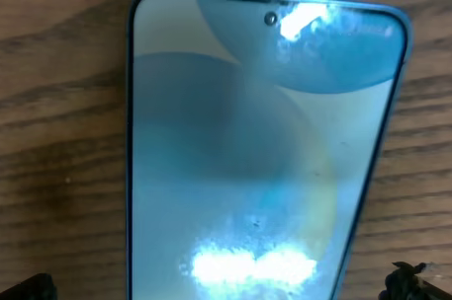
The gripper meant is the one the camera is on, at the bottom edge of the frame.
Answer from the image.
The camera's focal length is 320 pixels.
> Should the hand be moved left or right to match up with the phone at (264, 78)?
Right.
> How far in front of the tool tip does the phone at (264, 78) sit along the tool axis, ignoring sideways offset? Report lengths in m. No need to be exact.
0.02 m.
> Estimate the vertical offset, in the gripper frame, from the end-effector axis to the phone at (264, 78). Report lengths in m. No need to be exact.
Up 0.06 m.
